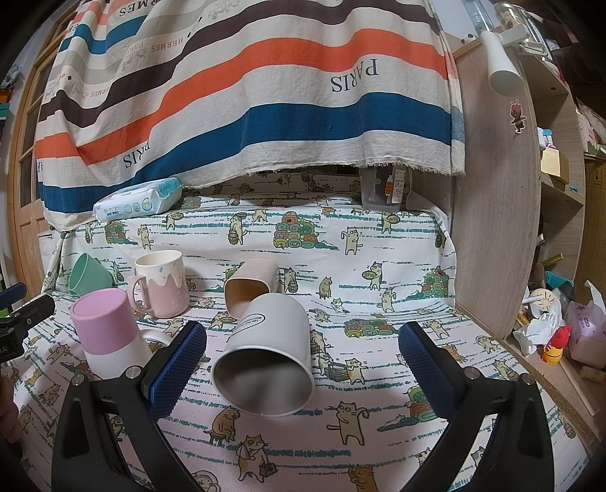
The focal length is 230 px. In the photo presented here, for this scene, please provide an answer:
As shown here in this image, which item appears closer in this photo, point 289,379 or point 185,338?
point 185,338

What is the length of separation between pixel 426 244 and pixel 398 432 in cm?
35.7

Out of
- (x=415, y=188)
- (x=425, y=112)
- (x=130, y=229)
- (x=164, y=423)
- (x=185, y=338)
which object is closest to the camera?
(x=185, y=338)

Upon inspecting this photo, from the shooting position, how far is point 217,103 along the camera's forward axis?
0.357m

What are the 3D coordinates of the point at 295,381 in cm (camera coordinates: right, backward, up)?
(-0.8, -20.7, -12.5)

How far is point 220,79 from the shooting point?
333mm

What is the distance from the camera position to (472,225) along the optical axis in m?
0.333

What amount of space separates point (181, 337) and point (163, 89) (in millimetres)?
588

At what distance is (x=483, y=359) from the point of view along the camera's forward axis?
0.216 m

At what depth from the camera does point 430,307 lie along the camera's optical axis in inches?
15.75

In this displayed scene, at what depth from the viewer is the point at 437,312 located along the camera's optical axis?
0.370 meters

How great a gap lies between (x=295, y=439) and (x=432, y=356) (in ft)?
0.479

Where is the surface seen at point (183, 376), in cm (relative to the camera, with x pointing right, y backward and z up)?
(-5.0, -7.8, -5.0)

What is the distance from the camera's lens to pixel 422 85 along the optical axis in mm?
270

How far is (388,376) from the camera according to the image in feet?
0.733

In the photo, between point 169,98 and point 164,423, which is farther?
point 169,98

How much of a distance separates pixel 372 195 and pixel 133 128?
1.878ft
